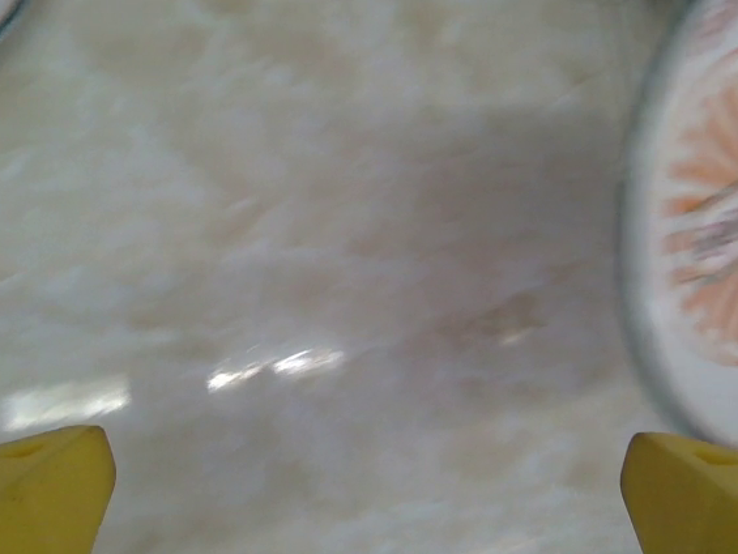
From where the picture was taken, pixel (48, 529) is about 7.8 cm away.
Pixel (389, 525) is farther from the camera than pixel (721, 292) by 11.3 cm.
The distance of pixel (721, 292) from pixel (681, 523) is about 13.8 cm.
In this image, the depth of pixel (562, 187) is roughly 37.5 cm.
